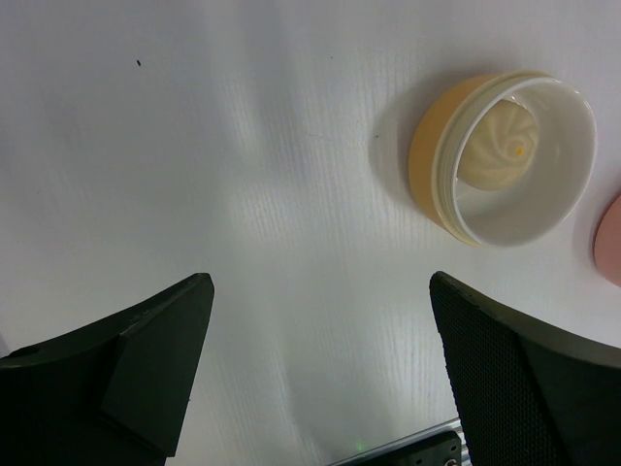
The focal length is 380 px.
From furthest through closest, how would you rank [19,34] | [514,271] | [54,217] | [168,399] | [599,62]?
[514,271]
[599,62]
[54,217]
[19,34]
[168,399]

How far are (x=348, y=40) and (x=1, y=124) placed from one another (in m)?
0.201

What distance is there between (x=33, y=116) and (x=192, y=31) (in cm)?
9.8

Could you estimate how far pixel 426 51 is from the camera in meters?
0.248

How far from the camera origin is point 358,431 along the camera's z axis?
358 millimetres

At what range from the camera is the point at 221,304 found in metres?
0.272

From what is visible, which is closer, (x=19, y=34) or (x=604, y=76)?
(x=19, y=34)

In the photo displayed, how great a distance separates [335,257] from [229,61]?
0.149 meters

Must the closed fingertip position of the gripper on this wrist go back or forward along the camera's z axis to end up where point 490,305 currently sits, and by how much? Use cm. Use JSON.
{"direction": "back", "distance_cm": 4.3}

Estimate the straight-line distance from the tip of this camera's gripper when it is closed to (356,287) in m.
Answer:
0.155

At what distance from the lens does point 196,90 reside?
0.220 m

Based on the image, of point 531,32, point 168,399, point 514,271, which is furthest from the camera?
point 514,271

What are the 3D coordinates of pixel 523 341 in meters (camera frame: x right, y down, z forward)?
(0.045, 0.023, 0.081)

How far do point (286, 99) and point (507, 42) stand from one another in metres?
0.162

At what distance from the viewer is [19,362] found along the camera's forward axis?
64mm

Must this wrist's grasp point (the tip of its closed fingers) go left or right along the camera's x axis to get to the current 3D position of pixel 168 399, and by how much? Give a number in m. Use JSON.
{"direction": "left", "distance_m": 0.043}

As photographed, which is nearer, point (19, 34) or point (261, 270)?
point (19, 34)

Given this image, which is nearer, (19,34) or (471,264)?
(19,34)

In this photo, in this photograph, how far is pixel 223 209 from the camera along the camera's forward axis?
0.815ft

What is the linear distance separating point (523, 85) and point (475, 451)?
0.198 meters

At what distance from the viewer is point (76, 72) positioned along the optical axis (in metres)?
0.201

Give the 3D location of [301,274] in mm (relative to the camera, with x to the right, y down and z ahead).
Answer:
(-10, 30, 281)

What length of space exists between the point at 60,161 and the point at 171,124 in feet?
0.213

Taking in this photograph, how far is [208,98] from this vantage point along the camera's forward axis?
0.731 feet

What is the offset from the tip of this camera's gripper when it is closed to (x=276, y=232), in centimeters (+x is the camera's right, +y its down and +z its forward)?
(-2.8, -2.0, 11.5)

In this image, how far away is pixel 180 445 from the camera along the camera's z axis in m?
0.308

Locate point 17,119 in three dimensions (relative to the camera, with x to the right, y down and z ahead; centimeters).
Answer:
(-16.0, -6.1, 20.1)
